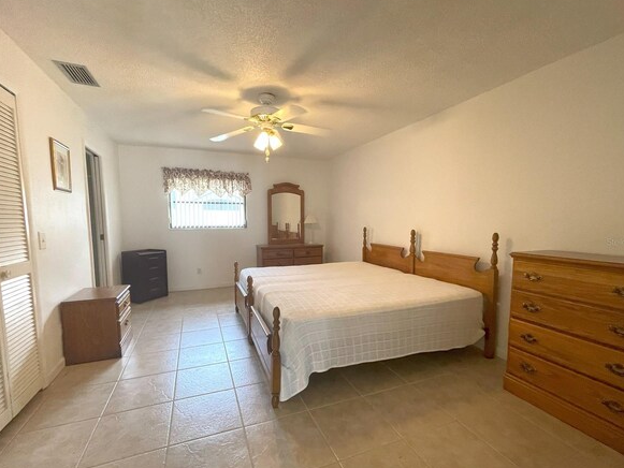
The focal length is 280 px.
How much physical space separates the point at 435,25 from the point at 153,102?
2578 millimetres

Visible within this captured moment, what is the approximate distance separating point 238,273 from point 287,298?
67.0 inches

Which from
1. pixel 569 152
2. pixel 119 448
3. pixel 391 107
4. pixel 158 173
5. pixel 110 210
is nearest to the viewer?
pixel 119 448

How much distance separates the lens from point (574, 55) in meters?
2.12

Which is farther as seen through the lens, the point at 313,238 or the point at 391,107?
the point at 313,238

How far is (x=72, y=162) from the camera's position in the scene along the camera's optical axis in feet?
8.88

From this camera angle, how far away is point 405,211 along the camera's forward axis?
148 inches

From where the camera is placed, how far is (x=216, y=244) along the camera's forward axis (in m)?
5.08

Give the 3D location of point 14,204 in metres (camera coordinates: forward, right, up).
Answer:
(1.78, -1.99, 0.20)

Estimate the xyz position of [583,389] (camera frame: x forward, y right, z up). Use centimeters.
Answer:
(170, 164, -94)

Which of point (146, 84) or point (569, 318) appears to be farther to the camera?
point (146, 84)

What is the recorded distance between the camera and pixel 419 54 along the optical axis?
81.0 inches

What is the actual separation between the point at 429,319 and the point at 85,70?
341 centimetres

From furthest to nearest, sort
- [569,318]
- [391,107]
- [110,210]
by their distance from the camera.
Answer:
[110,210] > [391,107] > [569,318]

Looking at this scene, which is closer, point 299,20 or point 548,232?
point 299,20

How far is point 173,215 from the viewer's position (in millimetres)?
4811

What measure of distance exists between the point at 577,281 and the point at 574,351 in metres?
0.44

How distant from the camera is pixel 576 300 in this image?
1740 mm

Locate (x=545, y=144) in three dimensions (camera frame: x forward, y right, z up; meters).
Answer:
(2.30, 1.86, 0.71)

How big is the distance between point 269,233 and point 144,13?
402cm

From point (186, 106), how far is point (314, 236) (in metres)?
3.52

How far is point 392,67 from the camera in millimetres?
2218

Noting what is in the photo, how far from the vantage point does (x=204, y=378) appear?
2208 mm
